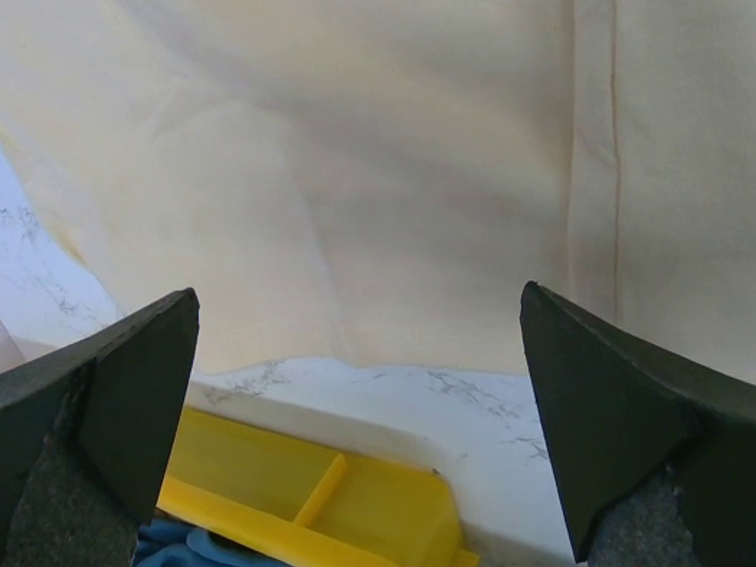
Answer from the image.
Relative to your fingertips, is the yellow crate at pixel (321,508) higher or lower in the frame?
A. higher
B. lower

B

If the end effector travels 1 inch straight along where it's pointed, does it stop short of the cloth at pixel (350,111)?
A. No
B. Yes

B

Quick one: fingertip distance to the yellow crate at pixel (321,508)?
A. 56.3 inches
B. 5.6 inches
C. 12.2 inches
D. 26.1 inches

B

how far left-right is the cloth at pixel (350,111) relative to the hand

left 0.1 inches

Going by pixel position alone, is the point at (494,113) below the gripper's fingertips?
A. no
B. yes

A

